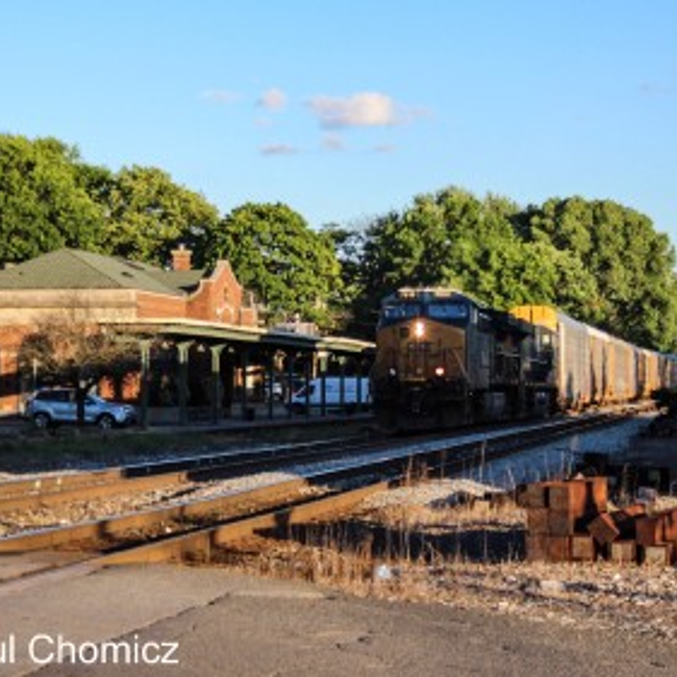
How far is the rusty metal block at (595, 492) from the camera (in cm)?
1175.8
